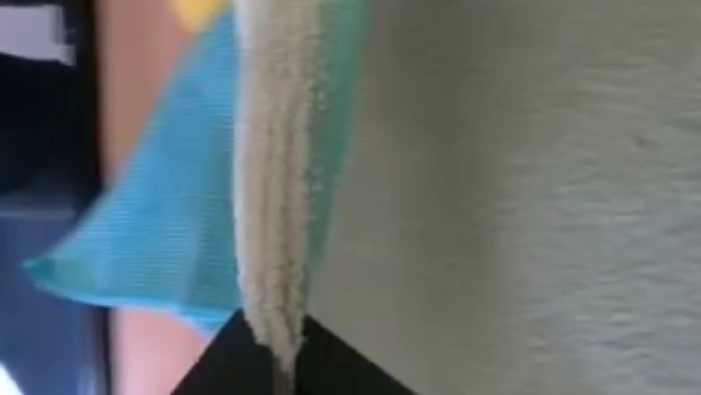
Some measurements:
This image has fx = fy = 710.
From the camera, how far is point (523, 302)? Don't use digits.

sixteen centimetres

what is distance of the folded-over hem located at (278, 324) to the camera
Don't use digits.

ten centimetres

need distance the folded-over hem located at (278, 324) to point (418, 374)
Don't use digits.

nine centimetres

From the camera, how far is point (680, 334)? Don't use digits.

fourteen centimetres

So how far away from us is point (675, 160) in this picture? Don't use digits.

thirteen centimetres

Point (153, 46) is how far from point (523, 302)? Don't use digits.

seventeen centimetres

